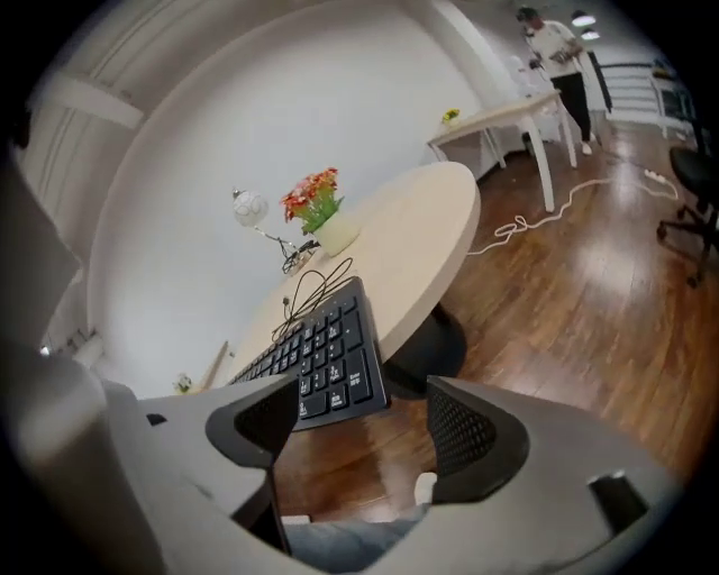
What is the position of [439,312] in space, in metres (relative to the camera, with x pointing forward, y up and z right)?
(0.855, -0.122, 0.414)

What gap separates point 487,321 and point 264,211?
1.120 m

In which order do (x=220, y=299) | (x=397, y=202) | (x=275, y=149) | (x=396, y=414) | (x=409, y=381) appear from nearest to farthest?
1. (x=397, y=202)
2. (x=409, y=381)
3. (x=396, y=414)
4. (x=275, y=149)
5. (x=220, y=299)

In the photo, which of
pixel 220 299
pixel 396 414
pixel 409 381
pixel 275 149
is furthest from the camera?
pixel 220 299

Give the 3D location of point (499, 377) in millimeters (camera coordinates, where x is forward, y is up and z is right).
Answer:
(555, -374, 581)

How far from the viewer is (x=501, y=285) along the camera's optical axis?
805 millimetres

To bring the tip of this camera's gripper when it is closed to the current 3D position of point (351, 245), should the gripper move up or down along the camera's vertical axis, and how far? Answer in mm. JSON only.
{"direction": "up", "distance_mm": 163}

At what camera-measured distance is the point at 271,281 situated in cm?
137.9

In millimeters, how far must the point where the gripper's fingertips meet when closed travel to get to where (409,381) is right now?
689

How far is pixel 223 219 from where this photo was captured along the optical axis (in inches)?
42.09

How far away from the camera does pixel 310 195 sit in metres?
0.336

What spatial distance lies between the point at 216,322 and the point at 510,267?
2.424 m

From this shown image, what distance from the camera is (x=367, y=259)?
287 mm

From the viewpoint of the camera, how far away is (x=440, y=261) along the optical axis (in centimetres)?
16.5

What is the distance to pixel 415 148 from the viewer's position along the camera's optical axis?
1254 mm

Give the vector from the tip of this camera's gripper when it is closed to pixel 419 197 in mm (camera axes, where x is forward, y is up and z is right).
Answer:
(220, 252, 130)

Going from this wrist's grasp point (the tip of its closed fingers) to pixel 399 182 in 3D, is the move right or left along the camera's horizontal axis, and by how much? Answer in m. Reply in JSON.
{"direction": "right", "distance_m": 0.146}

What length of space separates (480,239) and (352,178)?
112.4 cm

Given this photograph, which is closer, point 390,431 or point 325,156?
point 390,431

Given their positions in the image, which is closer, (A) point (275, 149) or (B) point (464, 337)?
(B) point (464, 337)

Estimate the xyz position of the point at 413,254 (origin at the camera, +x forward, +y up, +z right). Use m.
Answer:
(0.206, 0.045, 0.065)

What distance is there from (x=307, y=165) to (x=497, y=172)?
220.9 cm

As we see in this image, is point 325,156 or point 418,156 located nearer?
point 325,156

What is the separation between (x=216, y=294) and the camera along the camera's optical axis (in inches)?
49.68

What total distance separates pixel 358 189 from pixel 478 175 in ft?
4.857

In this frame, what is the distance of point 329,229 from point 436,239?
0.268 m

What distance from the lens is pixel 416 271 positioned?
0.599 ft
